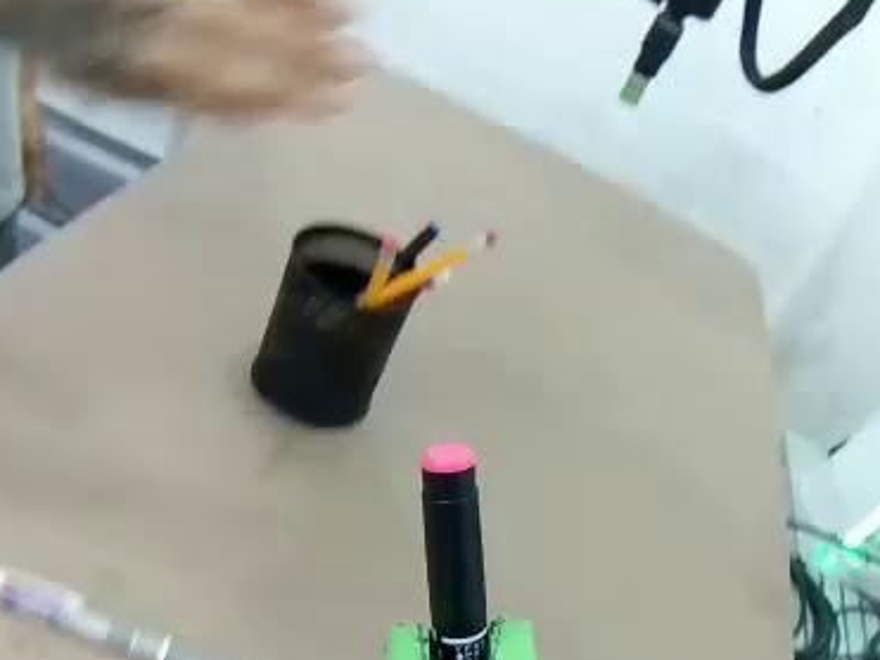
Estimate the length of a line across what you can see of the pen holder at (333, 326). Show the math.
True size: about 12.2 cm
Opposite edges: (302, 422), (365, 233)
Apparent size = sqrt((365 - 302)^2 + (422 - 233)^2) = 199 px
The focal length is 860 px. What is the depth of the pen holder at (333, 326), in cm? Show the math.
Distance from the camera = focal length * true size / apparent size = 860 * 12.2 / 199 = 52.7 cm
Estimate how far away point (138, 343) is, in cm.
51.6
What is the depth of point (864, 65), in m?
1.561
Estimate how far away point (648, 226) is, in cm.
96.7
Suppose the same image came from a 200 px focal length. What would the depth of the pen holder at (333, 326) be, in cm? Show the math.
Distance from the camera = focal length * true size / apparent size = 200 * 12.2 / 199 = 12.3 cm
